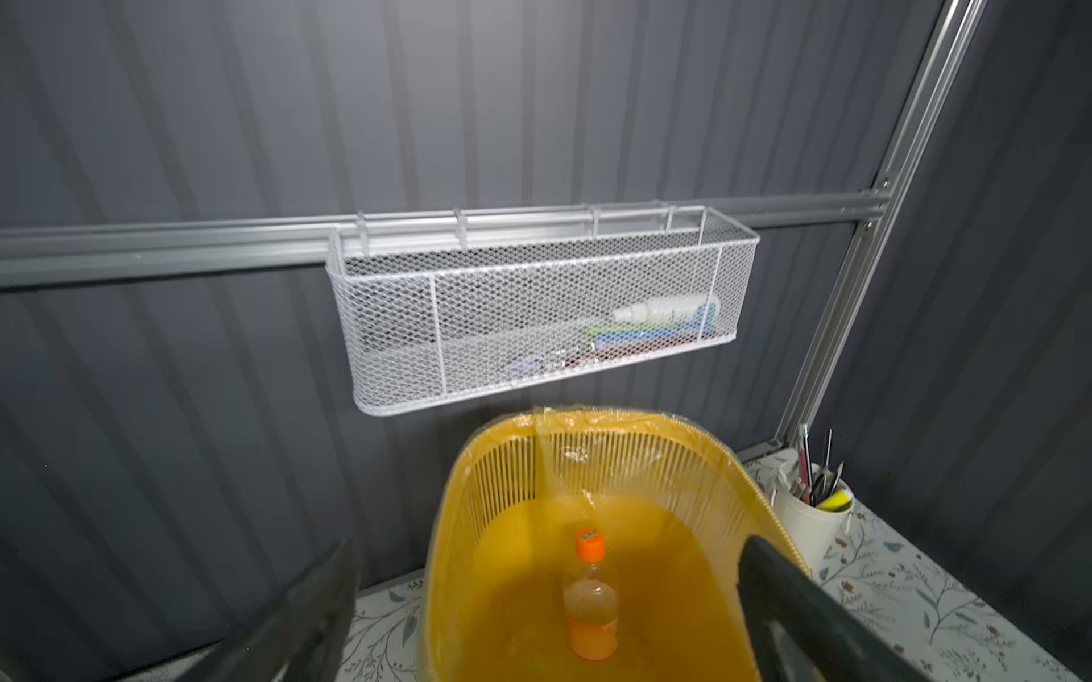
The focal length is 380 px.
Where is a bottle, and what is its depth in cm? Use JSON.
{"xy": [589, 598], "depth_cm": 40.7}
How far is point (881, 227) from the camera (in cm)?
61.4
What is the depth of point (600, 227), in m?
0.42
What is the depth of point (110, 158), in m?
0.27
